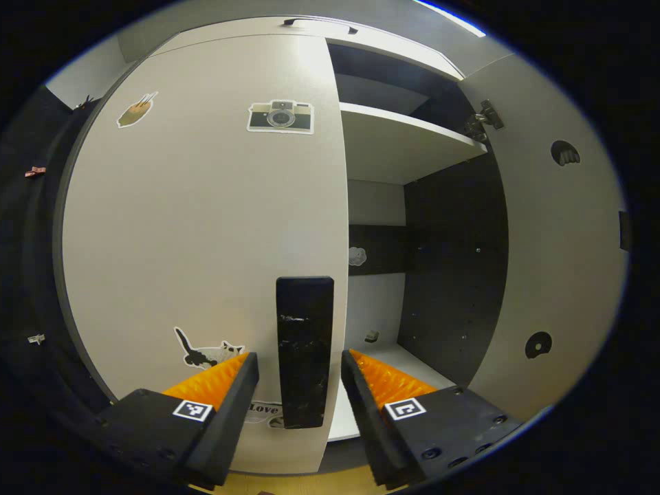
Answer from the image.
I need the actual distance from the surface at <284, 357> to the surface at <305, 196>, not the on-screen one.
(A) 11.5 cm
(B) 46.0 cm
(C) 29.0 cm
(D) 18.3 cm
A

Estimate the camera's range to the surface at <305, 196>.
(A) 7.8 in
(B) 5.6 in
B

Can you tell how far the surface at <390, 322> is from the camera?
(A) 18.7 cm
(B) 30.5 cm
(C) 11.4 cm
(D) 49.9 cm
D

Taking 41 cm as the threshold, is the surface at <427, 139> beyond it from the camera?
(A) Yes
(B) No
B

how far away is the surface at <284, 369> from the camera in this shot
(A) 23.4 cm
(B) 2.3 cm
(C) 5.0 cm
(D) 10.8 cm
D

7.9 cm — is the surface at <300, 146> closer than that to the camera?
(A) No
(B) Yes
A

